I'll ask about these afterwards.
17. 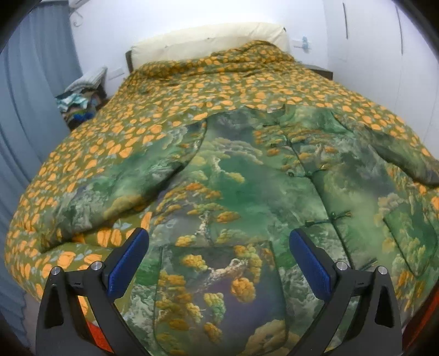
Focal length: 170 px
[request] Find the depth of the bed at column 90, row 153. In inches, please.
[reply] 18.9 inches
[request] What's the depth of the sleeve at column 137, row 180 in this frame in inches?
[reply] 10.9 inches
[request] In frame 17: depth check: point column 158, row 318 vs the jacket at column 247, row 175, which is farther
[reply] the jacket at column 247, row 175
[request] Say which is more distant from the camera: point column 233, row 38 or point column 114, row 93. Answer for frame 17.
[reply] point column 114, row 93
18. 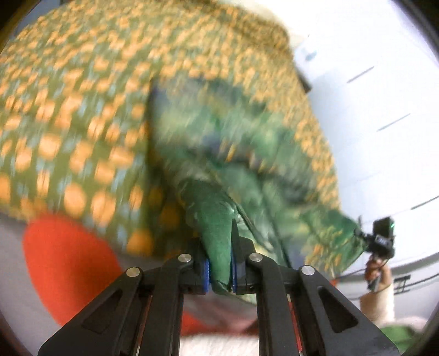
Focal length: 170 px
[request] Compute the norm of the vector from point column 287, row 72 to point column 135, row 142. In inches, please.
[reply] 51.4 inches
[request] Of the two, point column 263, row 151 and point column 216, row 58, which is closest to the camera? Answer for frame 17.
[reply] point column 263, row 151
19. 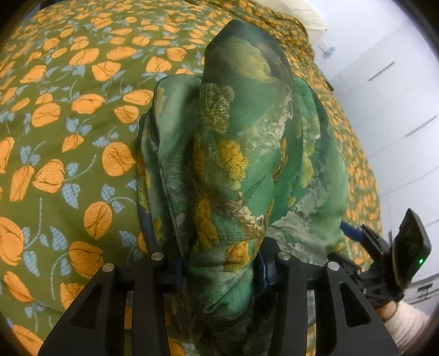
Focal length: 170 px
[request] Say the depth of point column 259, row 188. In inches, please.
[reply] 2.7 inches
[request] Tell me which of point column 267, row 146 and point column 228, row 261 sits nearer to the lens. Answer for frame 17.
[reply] point column 228, row 261
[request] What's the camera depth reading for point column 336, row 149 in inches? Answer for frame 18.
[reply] 55.5 inches
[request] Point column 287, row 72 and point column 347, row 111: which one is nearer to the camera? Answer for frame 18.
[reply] point column 287, row 72
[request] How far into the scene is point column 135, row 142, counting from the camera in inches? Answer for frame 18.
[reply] 10.3 inches
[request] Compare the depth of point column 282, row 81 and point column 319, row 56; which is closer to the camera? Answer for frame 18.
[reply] point column 282, row 81
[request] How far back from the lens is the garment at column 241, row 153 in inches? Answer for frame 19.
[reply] 2.6 inches
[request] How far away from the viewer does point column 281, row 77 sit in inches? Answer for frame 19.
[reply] 3.0 inches
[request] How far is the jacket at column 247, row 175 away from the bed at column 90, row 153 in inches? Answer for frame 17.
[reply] 21.9 inches
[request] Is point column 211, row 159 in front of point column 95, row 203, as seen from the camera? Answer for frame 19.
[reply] yes
